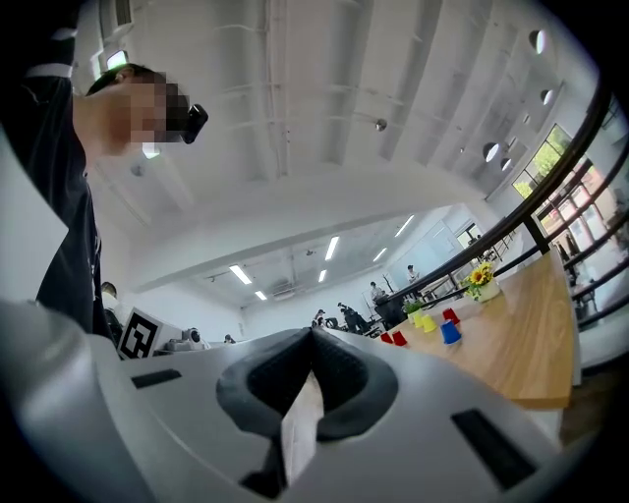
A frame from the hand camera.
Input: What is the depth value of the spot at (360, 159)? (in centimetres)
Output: 295.3
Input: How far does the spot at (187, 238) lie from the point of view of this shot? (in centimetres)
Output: 170.5
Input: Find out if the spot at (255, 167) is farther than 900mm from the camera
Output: Yes
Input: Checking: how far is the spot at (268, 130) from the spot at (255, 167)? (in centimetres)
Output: 66.0
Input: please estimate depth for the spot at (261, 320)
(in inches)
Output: 225.0
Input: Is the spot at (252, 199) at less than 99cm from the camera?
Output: No
